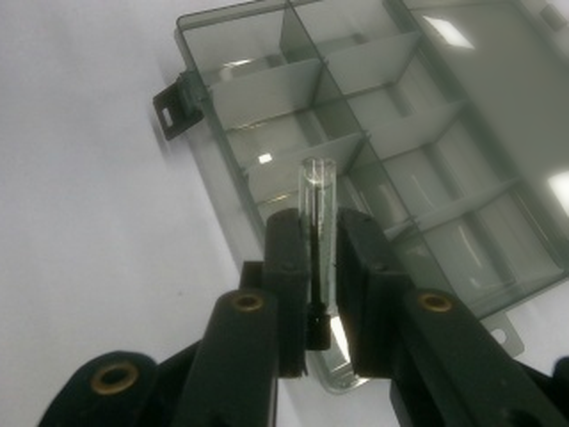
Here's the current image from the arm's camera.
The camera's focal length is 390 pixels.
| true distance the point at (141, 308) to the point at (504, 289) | 19.1cm |
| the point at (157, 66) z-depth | 23.8cm |
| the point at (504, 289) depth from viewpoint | 21.0cm |
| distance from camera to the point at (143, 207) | 20.5cm |
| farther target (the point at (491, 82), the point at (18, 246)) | the point at (491, 82) |
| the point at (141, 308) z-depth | 18.6cm |
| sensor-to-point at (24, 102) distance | 21.8cm |
